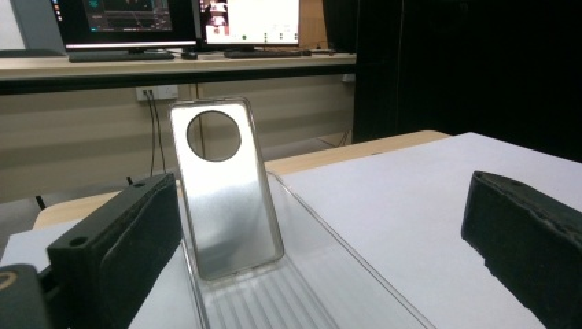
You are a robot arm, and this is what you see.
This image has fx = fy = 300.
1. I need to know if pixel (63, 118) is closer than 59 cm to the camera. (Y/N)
N
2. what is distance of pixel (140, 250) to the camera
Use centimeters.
7.1 cm from the camera.
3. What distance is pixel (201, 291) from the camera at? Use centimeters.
Depth: 25.4 cm.
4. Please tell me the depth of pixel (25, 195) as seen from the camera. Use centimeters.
Roughly 119.9 cm.
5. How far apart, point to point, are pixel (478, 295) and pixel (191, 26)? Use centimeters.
Somewhere around 177.3 cm.
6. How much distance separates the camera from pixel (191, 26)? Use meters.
1.626 m or so.
